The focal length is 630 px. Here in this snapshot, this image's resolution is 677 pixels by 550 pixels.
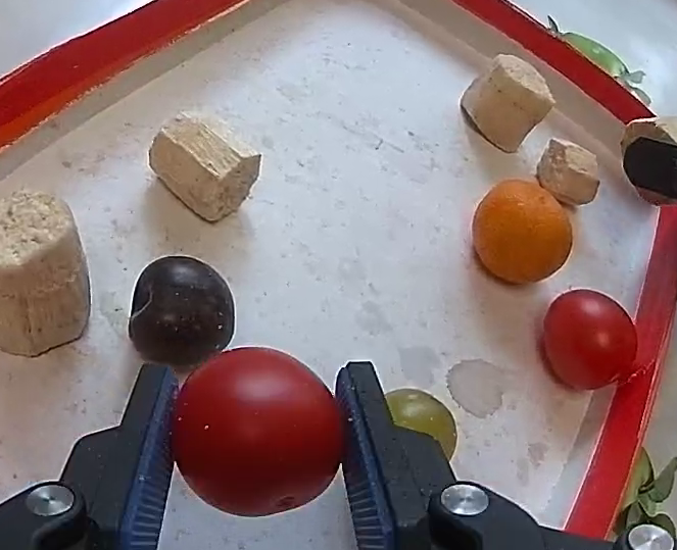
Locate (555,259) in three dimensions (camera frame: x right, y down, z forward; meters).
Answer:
(0.074, -0.004, 0.204)

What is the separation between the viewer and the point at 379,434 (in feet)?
0.333

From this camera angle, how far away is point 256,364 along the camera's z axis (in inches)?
4.41

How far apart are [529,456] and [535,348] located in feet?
0.129

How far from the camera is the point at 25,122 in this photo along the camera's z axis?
6.61 inches

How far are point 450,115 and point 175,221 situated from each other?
0.132 metres

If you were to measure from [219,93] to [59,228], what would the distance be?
10.7 cm

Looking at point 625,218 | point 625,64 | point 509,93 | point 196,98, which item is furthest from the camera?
point 625,64

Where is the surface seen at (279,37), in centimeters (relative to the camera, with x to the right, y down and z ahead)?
(-2.3, -9.9, 24.7)

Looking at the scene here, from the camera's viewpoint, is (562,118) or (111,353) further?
(562,118)

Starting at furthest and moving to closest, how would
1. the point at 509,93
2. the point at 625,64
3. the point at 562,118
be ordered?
the point at 625,64 → the point at 562,118 → the point at 509,93

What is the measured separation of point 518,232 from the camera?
198mm

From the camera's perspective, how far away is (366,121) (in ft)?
0.777

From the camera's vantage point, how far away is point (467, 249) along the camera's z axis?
22.1cm

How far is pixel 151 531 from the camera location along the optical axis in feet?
0.284

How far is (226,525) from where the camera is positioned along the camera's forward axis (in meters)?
0.145

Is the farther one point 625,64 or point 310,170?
point 625,64

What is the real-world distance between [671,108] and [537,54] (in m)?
0.132

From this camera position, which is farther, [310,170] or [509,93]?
[509,93]

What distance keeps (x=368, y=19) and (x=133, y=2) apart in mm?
108

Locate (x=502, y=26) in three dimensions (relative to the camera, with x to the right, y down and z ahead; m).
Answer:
(0.083, -0.119, 0.283)

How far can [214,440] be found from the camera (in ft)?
0.343

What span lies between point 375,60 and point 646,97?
194 millimetres
